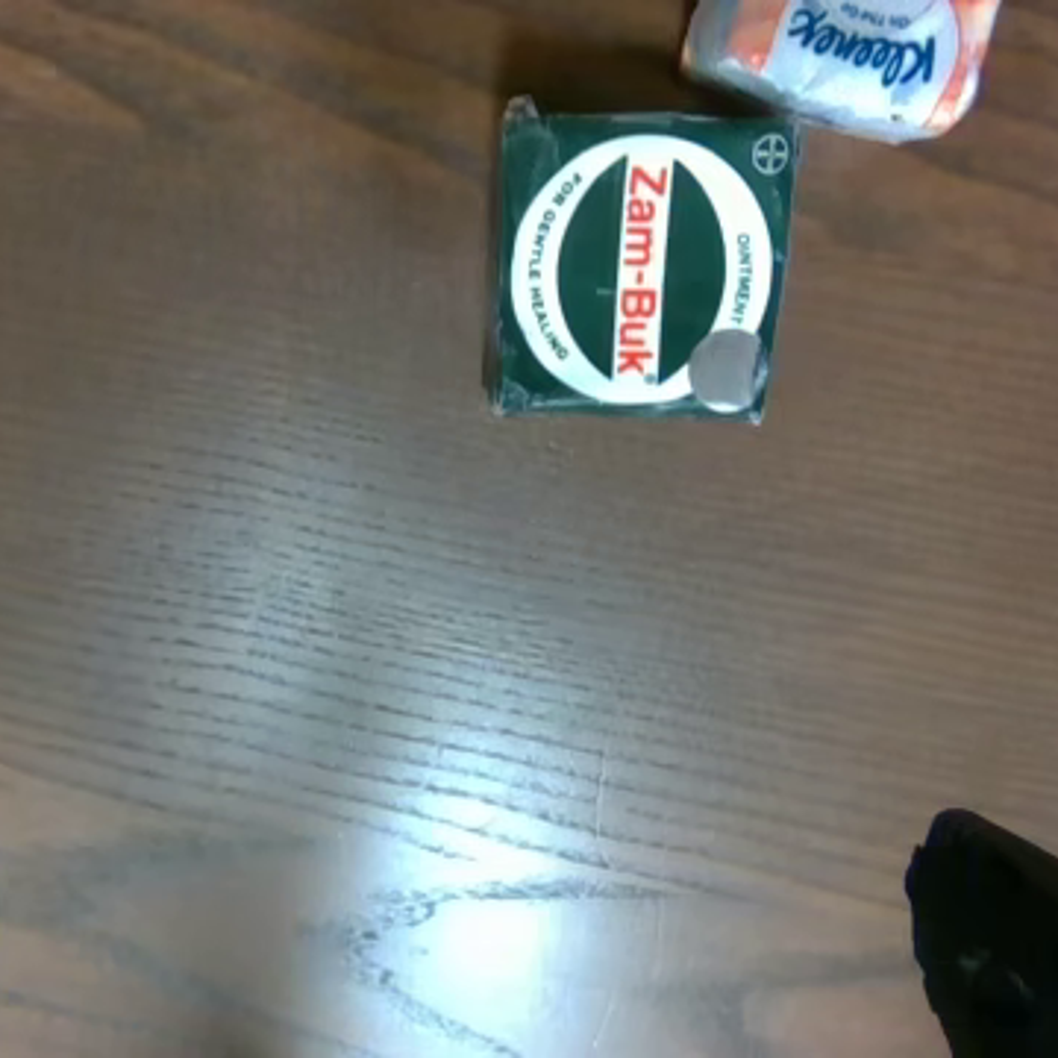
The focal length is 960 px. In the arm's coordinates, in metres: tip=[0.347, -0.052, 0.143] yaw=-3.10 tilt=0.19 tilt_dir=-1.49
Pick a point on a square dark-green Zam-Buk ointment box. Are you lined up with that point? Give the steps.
Square dark-green Zam-Buk ointment box: at (645, 236)
Where the gripper would land: (441, 508)
Gap right in the image ≈ 0.043 m
Gap up in the image ≈ 0.065 m
Image right, in the arm's axes = (cos(yaw), sin(yaw)) = (cos(-3.10), sin(-3.10)) = (-0.999, -0.042)
Image up, in the arm's axes = (-sin(yaw), cos(yaw)) = (0.042, -0.999)
Move = gap right · image right + gap up · image up = 0.043 · (-0.999, -0.042) + 0.065 · (0.042, -0.999) = (-0.040, -0.067) m
Goal = tip + move = (0.347, -0.052) + (-0.040, -0.067) = (0.307, -0.119) m
Distance to move = √((-0.040)² + (-0.067)²) = 0.078 m
Lined up (within 0.02 m)? 0.078 ≥ 0.02, so no
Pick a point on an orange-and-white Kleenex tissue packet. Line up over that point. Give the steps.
Orange-and-white Kleenex tissue packet: at (865, 63)
Where the gripper would land: (441, 508)
Gap right in the image ≈ 0.083 m
Gap up in the image ≈ 0.099 m
Image right, in the arm's axes = (cos(yaw), sin(yaw)) = (cos(-3.10), sin(-3.10)) = (-0.999, -0.042)
Image up, in the arm's axes = (-sin(yaw), cos(yaw)) = (0.042, -0.999)
Move = gap right · image right + gap up · image up = 0.083 · (-0.999, -0.042) + 0.099 · (0.042, -0.999) = (-0.079, -0.102) m
Goal = tip + move = (0.347, -0.052) + (-0.079, -0.102) = (0.268, -0.154) m
Distance to move = √((-0.079)² + (-0.102)²) = 0.129 m
Lined up to begin with (within 0.02 m)? 0.129 ≥ 0.02, so no
